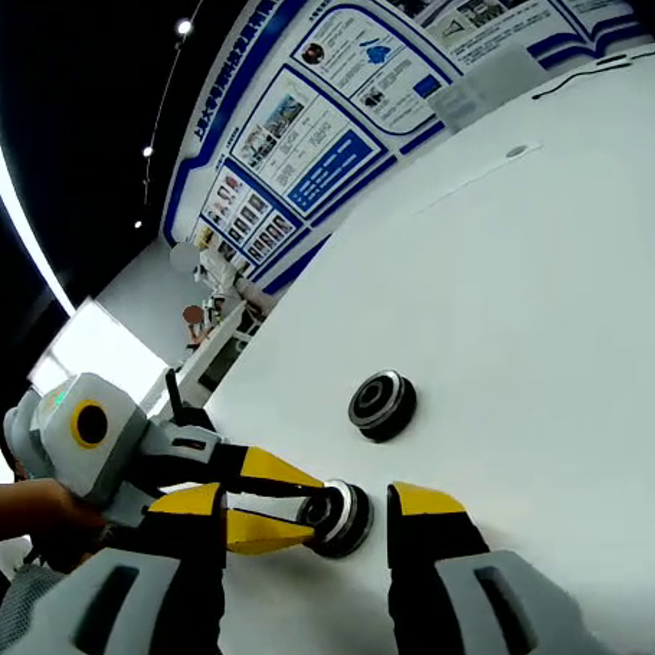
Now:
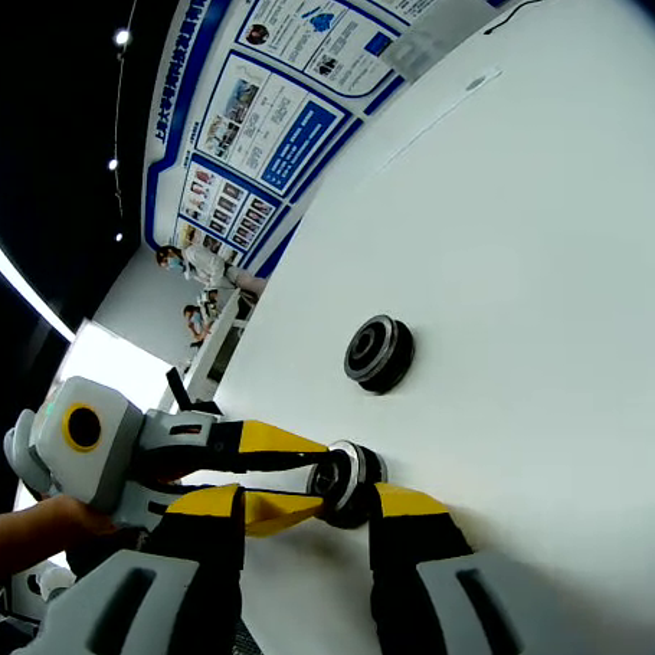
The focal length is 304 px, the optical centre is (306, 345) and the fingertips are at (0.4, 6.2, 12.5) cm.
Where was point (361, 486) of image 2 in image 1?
[352, 522]
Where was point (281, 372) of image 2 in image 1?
[282, 400]
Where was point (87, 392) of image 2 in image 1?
[99, 390]
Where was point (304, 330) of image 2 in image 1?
[310, 364]
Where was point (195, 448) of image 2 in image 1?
[196, 463]
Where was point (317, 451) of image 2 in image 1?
[313, 485]
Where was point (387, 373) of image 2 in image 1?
[389, 425]
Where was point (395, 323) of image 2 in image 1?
[402, 380]
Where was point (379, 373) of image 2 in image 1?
[381, 424]
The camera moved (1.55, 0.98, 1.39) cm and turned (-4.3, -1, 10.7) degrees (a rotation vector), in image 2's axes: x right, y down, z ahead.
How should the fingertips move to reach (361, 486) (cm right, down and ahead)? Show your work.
Match in image 1: (352, 522)
Lens distortion: too large to triangulate
Depth by eye ≈ 11.9 cm
Right of the camera ≈ 2.4 cm
Down from the camera ≈ 6.1 cm
From the fingertips = (right, down, depth) - fingertips = (2.4, 6.1, 11.9) - (0.4, 6.2, 12.5) = (2.0, -0.1, -0.6) cm
If I closed now, would that point be between the fingertips? yes
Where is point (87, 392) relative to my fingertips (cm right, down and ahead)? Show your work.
Match in image 1: (99, 390)
Lens distortion: too large to triangulate
Depth by eye ≈ 14.1 cm
Right of the camera ≈ -12.7 cm
Down from the camera ≈ 2.7 cm
From the fingertips = (right, down, depth) - fingertips = (-12.7, 2.7, 14.1) - (0.4, 6.2, 12.5) = (-13.1, -3.5, 1.6) cm
If I closed now, would that point be between the fingertips? no
